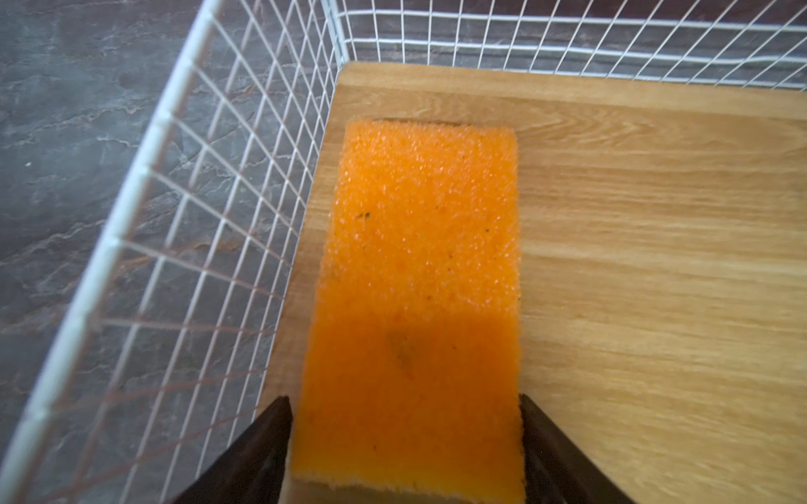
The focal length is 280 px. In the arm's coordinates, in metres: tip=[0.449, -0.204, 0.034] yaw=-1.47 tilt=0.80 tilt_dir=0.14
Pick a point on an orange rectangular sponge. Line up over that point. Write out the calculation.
Orange rectangular sponge: pixel (407, 418)
Where the gripper would land: (397, 414)
Gap right in the picture ~ 0.003 m
Gap up in the picture ~ 0.001 m
Picture right, in the arm's axes = (cos(yaw), sin(yaw)) = (cos(-1.47), sin(-1.47)) = (0.101, -0.995)
Picture up, in the arm's axes = (-sin(yaw), cos(yaw)) = (0.995, 0.101)
Move = gap right * picture right + gap up * picture up = 0.003 * (0.101, -0.995) + 0.001 * (0.995, 0.101) = (0.001, -0.003) m
New position = tip + move = (0.449, -0.204) + (0.001, -0.003) = (0.450, -0.207) m
Distance to move = sqrt(0.001**2 + (-0.003)**2) = 0.003 m
Lined up already (within 0.02 m)? 0.003 < 0.02, so yes
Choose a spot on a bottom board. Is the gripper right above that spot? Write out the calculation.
Bottom board: pixel (662, 174)
Where the gripper would land: (397, 414)
Gap right in the picture ~ 0.116 m
Gap up in the picture ~ 0.086 m
Picture right, in the arm's axes = (cos(yaw), sin(yaw)) = (cos(-1.47), sin(-1.47)) = (0.101, -0.995)
Picture up, in the arm's axes = (-sin(yaw), cos(yaw)) = (0.995, 0.101)
Move = gap right * picture right + gap up * picture up = 0.116 * (0.101, -0.995) + 0.086 * (0.995, 0.101) = (0.097, -0.107) m
New position = tip + move = (0.449, -0.204) + (0.097, -0.107) = (0.546, -0.311) m
Distance to move = sqrt(0.097**2 + (-0.107)**2) = 0.144 m
Lined up (within 0.02 m)? 0.144 >= 0.02, so no
